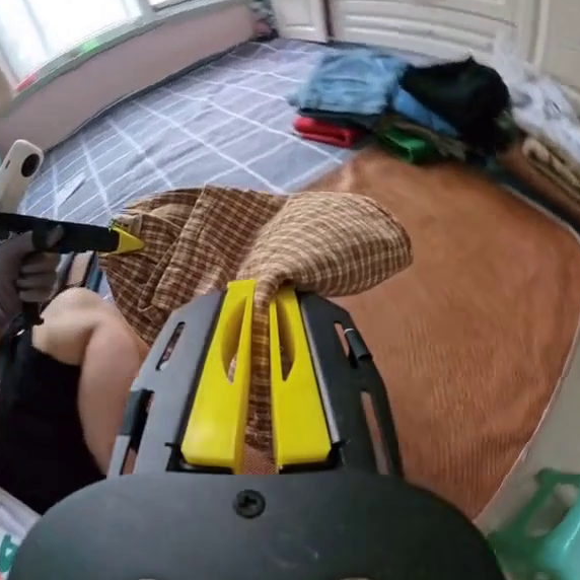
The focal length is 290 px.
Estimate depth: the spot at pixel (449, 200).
roughly 661 mm
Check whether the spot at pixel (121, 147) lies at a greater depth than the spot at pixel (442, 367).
yes
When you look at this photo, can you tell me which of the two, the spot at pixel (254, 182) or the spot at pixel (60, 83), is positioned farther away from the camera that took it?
the spot at pixel (60, 83)
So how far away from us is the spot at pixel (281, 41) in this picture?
roughly 1687 mm
